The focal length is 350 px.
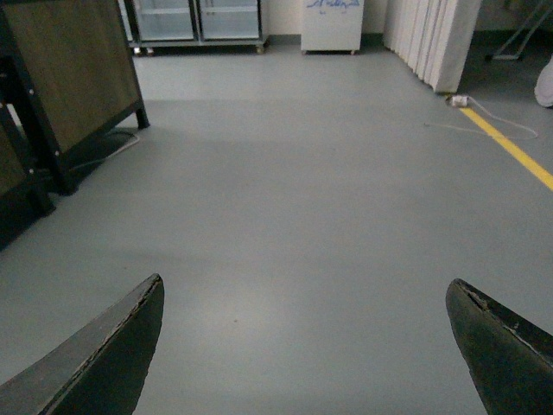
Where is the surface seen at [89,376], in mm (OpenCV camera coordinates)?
(-36, 32, 66)

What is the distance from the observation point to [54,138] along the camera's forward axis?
111.3 centimetres

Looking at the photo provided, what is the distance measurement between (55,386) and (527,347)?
92 mm

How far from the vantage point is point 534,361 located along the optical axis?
0.070 meters

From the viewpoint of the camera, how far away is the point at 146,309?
0.279 ft

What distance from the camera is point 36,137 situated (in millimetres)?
1081

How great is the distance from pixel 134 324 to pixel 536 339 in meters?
0.089

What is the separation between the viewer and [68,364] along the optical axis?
0.065m

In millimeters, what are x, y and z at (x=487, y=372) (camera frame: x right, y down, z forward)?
(51, 39, 83)

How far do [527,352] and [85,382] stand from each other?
89 mm

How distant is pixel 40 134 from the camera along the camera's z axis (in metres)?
1.074

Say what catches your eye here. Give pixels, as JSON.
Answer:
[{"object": "grey floor", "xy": [302, 173]}]

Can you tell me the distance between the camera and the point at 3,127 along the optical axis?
94.1cm

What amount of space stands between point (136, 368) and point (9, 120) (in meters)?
1.169

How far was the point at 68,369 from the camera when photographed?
6.4cm
